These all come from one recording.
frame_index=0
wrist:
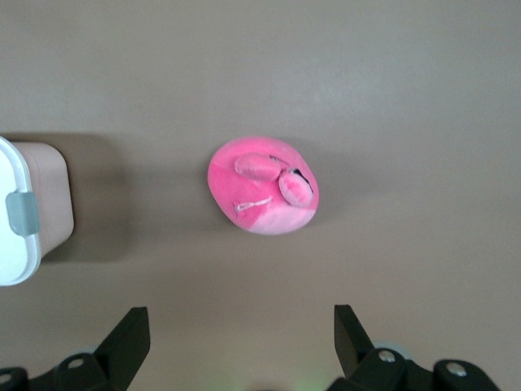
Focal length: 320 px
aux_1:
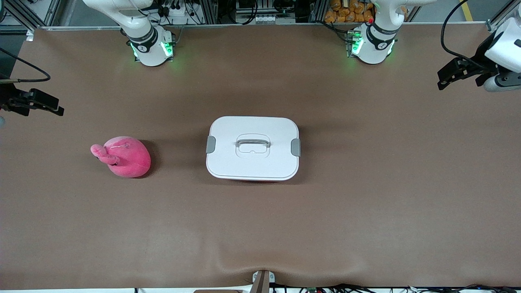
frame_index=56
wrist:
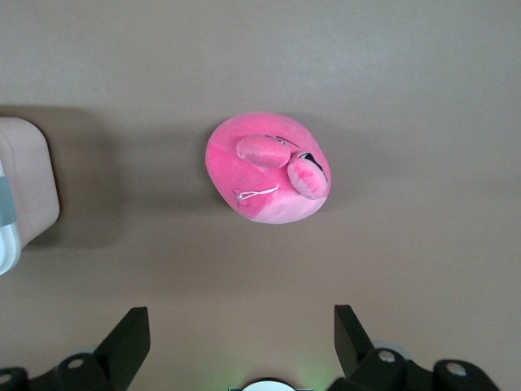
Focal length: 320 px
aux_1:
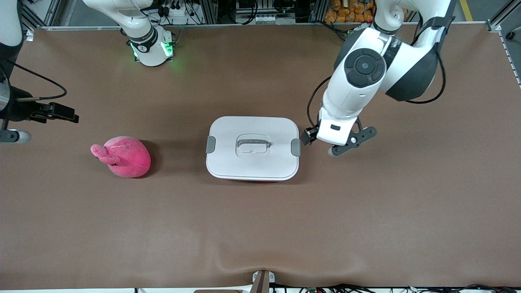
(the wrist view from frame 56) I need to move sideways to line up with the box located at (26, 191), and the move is 312 mm to the left.
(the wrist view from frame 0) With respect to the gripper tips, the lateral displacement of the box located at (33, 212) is 292 mm to the left.
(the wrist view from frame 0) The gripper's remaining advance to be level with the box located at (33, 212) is 257 mm.
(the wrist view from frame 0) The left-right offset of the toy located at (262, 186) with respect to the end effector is 13 mm to the right.
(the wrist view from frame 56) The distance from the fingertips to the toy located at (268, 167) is 211 mm.
